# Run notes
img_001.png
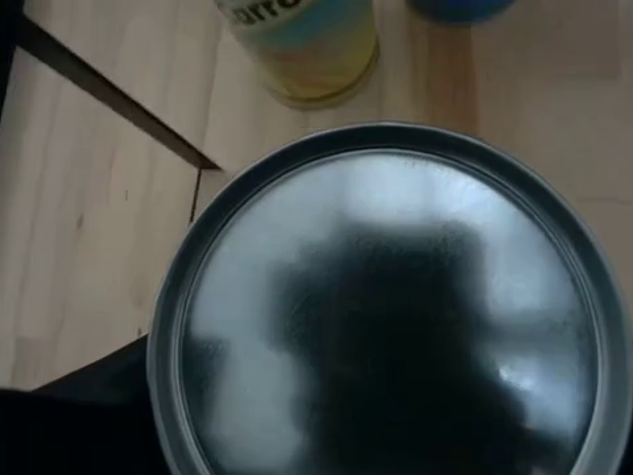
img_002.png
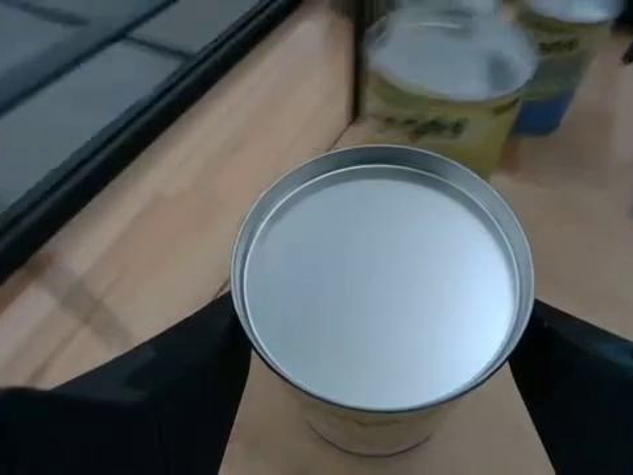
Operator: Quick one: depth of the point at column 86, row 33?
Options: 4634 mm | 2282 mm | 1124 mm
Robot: 2282 mm
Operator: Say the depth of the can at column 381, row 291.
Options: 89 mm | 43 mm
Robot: 89 mm
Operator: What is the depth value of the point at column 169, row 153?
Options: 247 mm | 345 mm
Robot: 345 mm
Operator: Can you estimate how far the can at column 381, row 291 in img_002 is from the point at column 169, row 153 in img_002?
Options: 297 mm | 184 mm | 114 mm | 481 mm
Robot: 297 mm
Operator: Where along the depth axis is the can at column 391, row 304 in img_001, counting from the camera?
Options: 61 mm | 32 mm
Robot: 61 mm
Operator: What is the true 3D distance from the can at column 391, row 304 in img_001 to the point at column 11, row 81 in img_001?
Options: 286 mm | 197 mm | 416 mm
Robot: 286 mm
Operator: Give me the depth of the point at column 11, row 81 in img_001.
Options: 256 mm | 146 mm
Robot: 256 mm
